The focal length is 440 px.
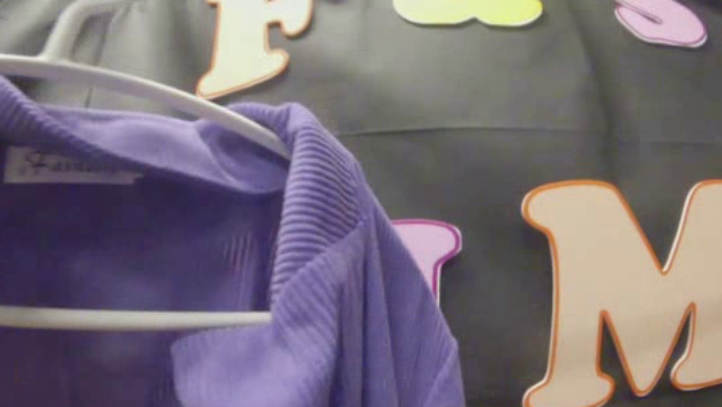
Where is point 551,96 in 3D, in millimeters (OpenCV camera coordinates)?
(252, -166, 518)

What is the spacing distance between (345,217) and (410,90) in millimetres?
457

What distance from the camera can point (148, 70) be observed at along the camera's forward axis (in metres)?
0.674

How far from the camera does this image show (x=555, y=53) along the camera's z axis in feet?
1.803

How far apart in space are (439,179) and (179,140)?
39.7 cm

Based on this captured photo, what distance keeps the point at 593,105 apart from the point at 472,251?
0.284 m

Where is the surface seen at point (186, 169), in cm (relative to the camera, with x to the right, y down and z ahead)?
(-5.8, -1.4, 13.5)

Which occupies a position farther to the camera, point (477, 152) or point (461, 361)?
point (477, 152)

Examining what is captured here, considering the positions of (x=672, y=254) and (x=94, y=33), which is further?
(x=94, y=33)

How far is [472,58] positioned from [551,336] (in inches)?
16.72

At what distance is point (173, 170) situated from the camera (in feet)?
0.434

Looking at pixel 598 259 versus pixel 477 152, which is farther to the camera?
pixel 477 152

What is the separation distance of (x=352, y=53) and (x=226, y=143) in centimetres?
50.8

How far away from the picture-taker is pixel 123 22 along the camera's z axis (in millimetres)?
764

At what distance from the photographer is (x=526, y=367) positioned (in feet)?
1.374

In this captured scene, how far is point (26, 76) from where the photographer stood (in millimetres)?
109

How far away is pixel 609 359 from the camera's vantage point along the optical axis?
0.399 meters

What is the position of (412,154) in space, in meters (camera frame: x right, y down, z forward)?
(0.064, -0.069, 0.523)

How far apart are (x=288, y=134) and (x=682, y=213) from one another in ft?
1.659

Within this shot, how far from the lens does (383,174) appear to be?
52.3 cm

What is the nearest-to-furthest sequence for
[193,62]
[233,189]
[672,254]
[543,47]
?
[233,189] < [672,254] < [543,47] < [193,62]

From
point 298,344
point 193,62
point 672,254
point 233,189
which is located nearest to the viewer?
point 298,344

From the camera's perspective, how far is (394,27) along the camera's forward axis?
0.612m
